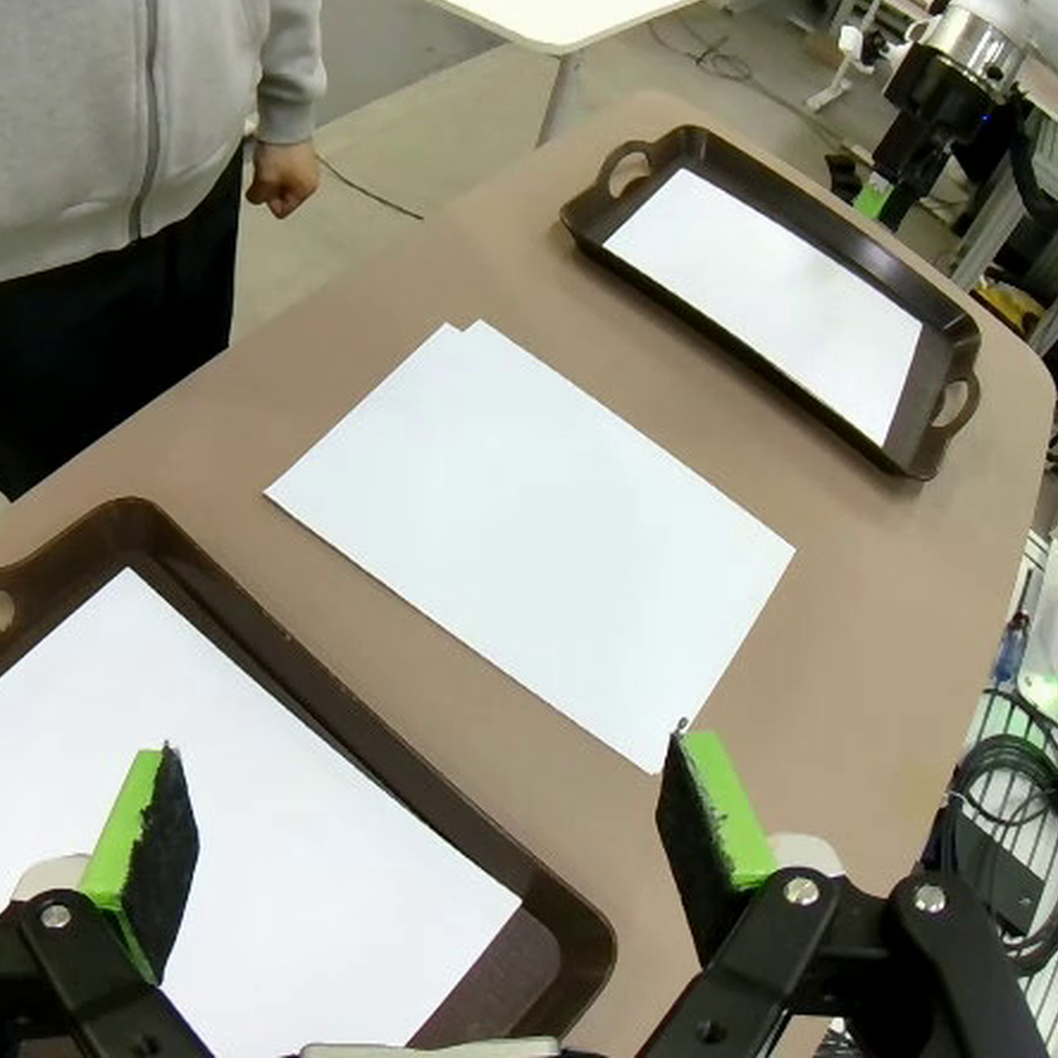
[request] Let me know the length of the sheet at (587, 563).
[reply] ~11.9 inches.
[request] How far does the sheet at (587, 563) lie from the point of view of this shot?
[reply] ~21.7 inches.
